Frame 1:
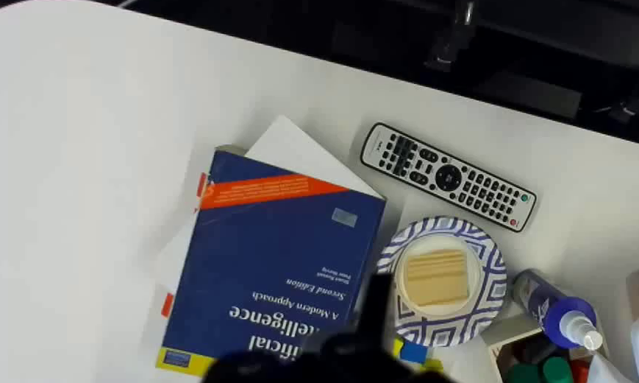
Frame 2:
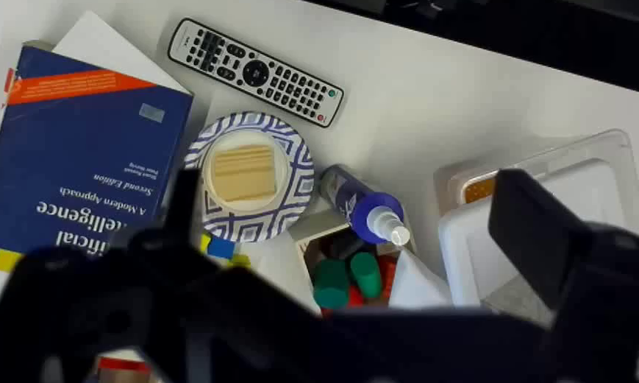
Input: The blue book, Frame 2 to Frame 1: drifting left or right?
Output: right
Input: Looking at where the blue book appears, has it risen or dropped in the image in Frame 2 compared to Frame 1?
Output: risen
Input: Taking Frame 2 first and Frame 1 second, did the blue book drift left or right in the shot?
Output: right
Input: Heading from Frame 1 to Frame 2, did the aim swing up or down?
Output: down
